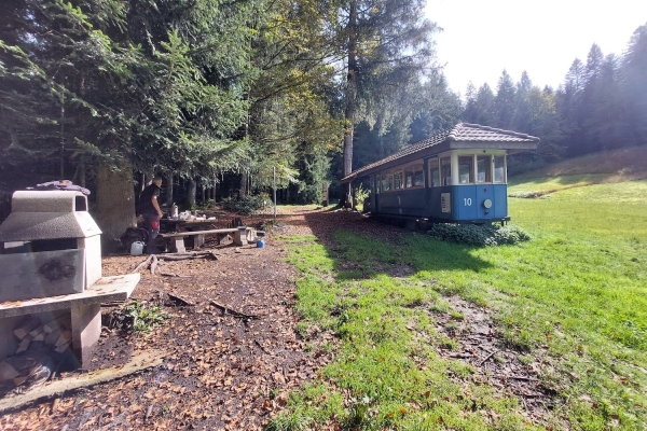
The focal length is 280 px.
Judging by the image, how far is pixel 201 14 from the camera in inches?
264

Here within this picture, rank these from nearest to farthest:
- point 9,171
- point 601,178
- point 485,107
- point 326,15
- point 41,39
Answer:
point 41,39, point 9,171, point 326,15, point 601,178, point 485,107

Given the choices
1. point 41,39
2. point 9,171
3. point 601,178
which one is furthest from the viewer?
point 601,178

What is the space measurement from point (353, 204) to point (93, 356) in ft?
52.4

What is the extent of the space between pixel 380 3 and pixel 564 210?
14210mm

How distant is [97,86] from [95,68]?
423 millimetres

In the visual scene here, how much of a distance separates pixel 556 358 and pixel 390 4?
54.2 ft

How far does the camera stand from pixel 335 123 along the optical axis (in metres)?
12.5

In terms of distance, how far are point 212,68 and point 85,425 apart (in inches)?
333

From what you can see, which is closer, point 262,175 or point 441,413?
point 441,413

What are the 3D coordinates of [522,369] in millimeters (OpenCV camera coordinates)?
(1923, 1485, 2711)

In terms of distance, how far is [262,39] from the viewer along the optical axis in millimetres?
11055

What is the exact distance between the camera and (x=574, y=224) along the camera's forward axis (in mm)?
10625

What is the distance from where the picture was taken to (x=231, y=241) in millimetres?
8164

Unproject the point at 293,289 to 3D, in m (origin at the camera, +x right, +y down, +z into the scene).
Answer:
(-0.49, 1.22, 4.62)

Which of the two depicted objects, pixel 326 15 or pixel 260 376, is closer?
pixel 260 376

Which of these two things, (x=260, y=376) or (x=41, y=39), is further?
(x=41, y=39)

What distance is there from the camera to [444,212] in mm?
8312

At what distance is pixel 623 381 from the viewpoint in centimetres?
252

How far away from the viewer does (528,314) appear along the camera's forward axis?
3.71 m

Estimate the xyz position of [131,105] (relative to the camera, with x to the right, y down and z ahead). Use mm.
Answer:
(-3956, -2272, 5766)

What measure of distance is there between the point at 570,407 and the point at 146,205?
25.4 feet

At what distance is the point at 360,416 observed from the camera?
2.10 meters
